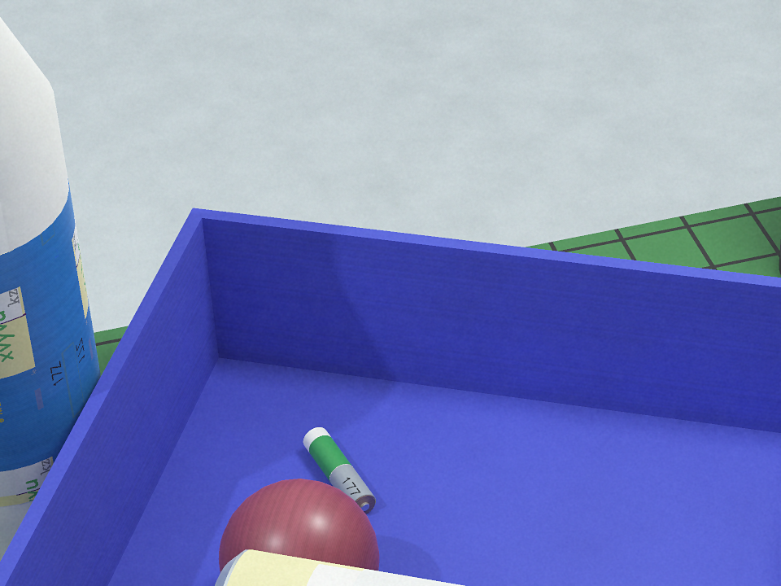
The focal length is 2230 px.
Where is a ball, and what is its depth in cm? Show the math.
Location: (302, 526)
Edges: (226, 526), (370, 524)
Size in pixels = √((370 − 226)² + (526 − 524)²) = 144 px
Physical size ≈ 5.0 cm
Distance = focal length × physical size ÷ size in pixels = 2230 × 5.0 ÷ 144 = 77.4 cm
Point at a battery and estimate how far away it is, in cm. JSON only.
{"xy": [338, 468], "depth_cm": 85.2}
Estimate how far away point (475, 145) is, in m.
2.211
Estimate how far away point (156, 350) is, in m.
0.844
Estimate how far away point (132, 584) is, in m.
0.822
